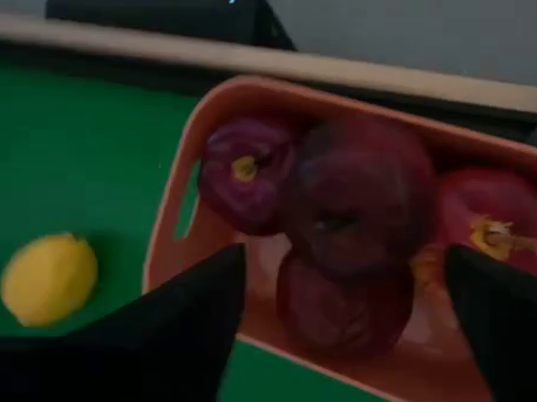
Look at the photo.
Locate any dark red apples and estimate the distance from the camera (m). 352,209, 0.156 m
